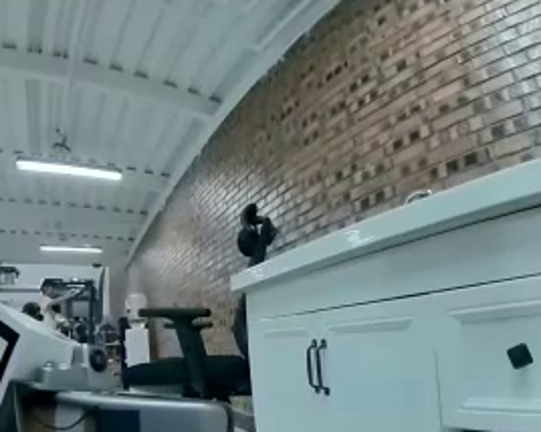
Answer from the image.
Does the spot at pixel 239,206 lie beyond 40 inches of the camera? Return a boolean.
true
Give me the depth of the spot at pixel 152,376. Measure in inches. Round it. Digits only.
39
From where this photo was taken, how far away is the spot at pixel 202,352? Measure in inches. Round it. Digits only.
40
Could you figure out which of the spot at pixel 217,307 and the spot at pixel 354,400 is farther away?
spot at pixel 217,307
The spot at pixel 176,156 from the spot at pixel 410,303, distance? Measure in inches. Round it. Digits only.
154
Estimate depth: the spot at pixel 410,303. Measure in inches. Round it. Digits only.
18
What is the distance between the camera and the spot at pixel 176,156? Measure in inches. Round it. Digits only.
158
